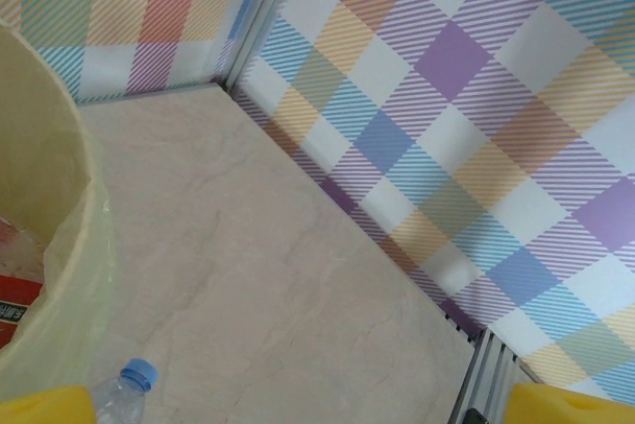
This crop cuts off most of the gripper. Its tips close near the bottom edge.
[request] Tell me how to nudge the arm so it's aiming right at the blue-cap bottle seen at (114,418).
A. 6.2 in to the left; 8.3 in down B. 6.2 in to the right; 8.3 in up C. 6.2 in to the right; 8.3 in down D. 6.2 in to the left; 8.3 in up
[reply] A
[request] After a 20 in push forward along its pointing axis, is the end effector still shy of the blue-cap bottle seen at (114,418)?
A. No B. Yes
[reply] A
